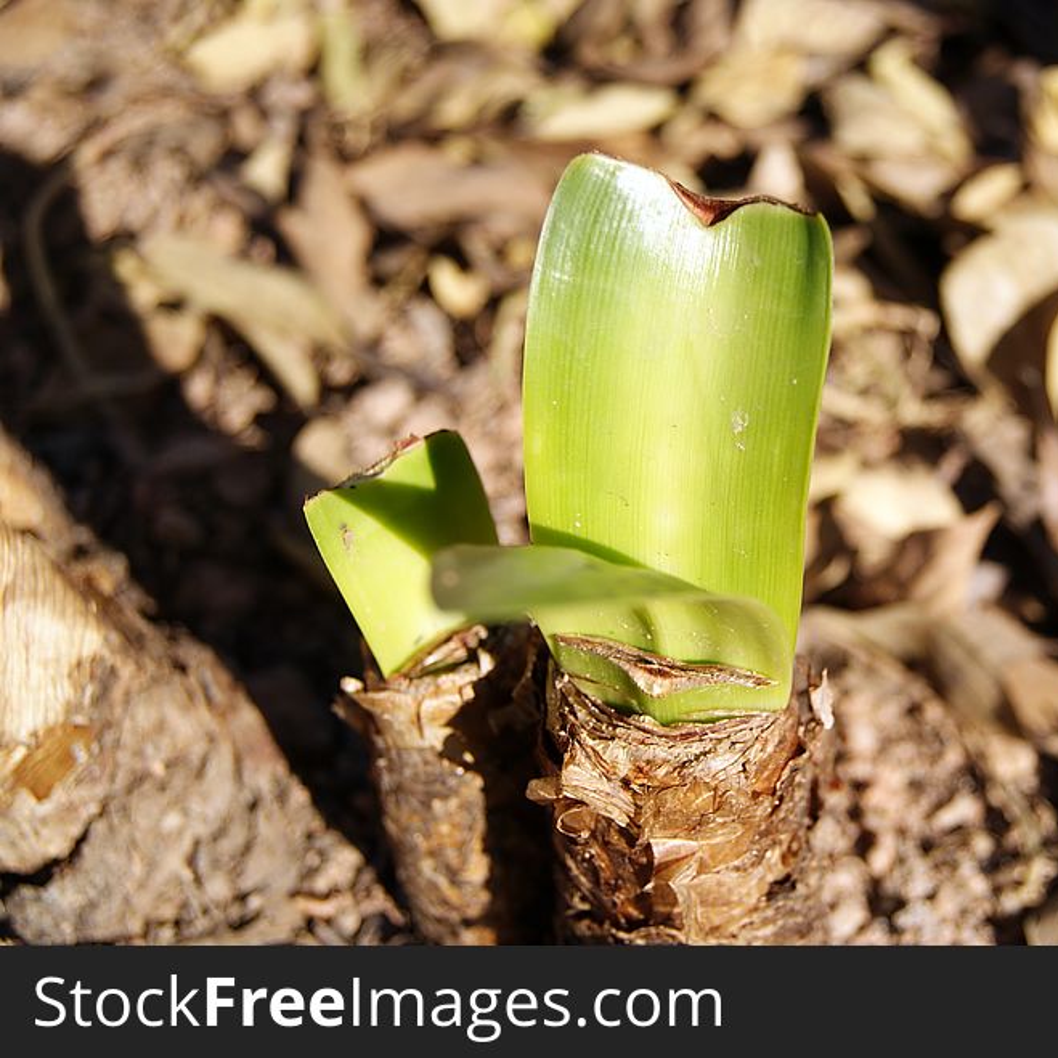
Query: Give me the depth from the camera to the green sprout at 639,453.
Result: About 0.337 m.
